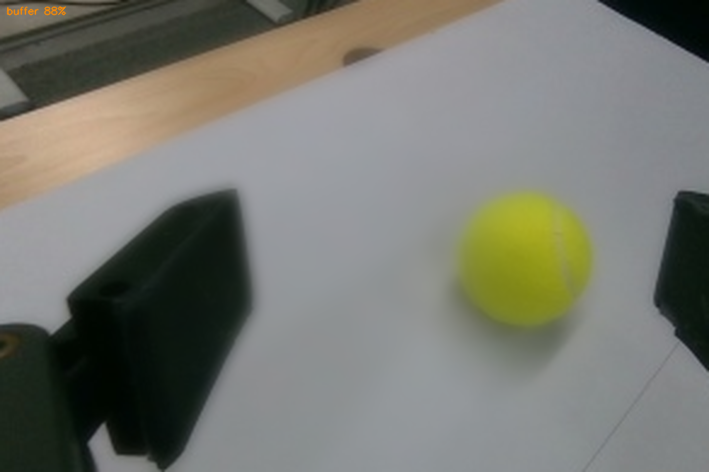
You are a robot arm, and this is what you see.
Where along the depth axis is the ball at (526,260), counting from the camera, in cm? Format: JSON {"estimate_cm": 23.7}
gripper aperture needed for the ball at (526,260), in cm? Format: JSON {"estimate_cm": 6.3}
